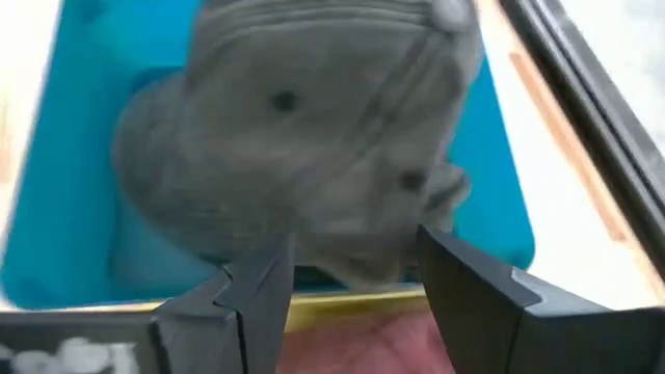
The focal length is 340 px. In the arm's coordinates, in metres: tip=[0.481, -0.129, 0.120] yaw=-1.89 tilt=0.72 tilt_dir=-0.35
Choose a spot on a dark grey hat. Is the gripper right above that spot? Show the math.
Dark grey hat: at (311, 135)
Spot straight below the gripper: (342, 281)
Error right in the image: about -0.018 m
Error up in the image: about 0.034 m
Image right, in the arm's axes = (cos(yaw), sin(yaw)) = (cos(-1.89), sin(-1.89)) = (-0.314, -0.949)
Image up, in the arm's axes = (-sin(yaw), cos(yaw)) = (0.949, -0.314)
Move = error right * image right + error up * image up = -0.018 * (-0.314, -0.949) + 0.034 * (0.949, -0.314) = (0.038, 0.006) m
Goal = tip + move = (0.481, -0.129) + (0.038, 0.006) = (0.519, -0.123) m
Length of the move = sqrt(0.038^2 + 0.006^2) = 0.038 m
Lined up (within 0.02 m)? 0.038 >= 0.02, so no
